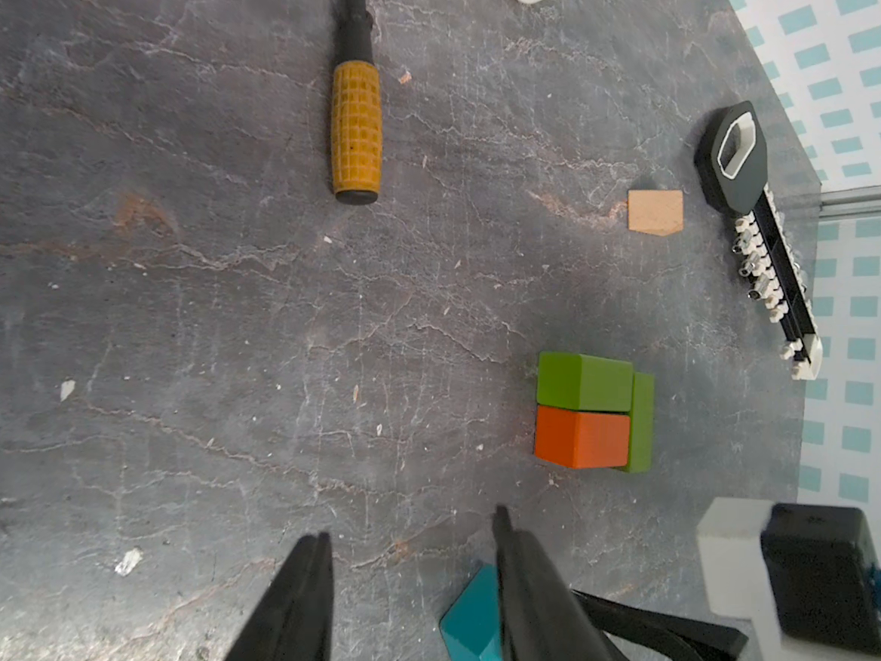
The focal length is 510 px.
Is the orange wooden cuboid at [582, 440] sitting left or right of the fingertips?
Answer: I'm going with right.
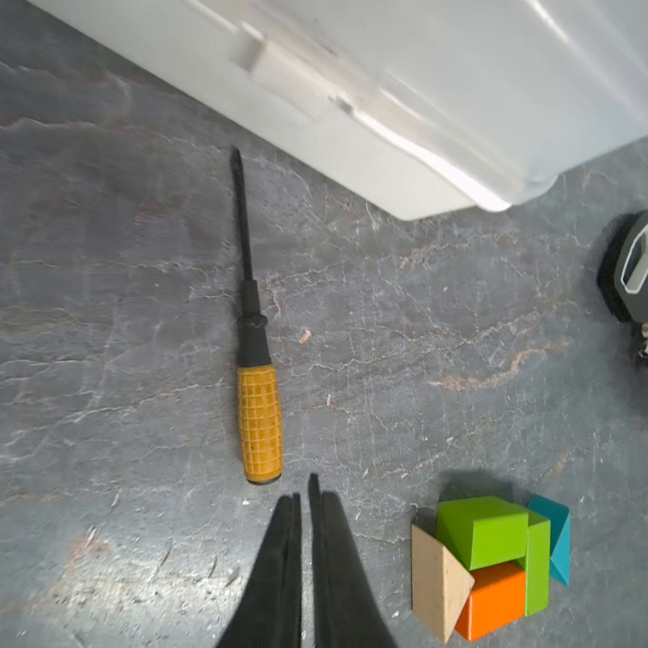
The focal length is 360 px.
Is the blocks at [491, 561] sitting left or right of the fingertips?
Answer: I'm going with right.
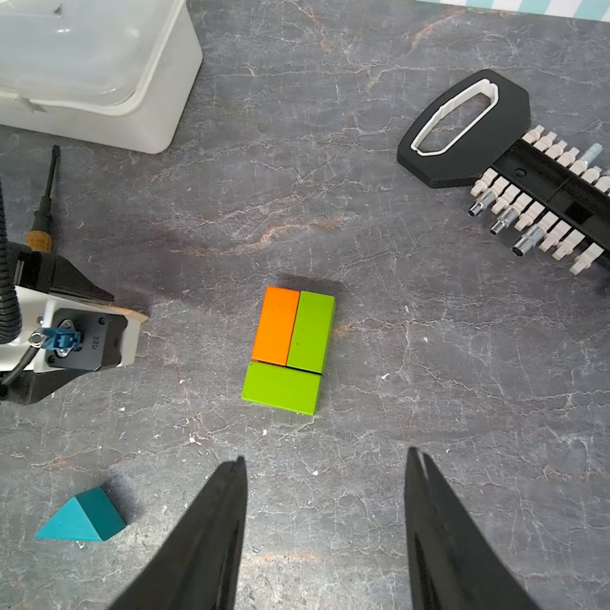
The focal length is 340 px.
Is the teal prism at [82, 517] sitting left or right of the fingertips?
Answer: I'm going with left.
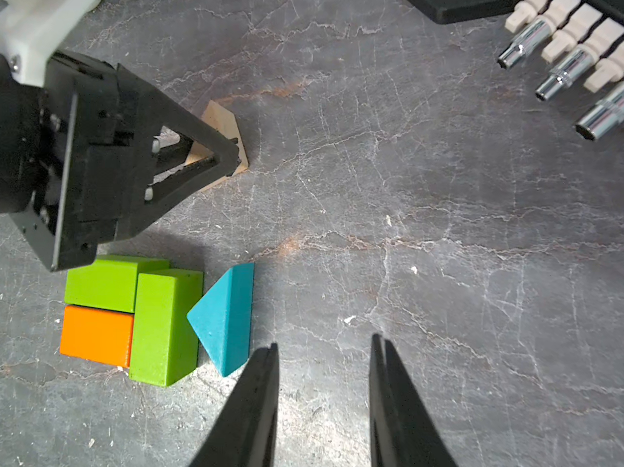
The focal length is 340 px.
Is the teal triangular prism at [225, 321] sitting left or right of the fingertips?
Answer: I'm going with left.
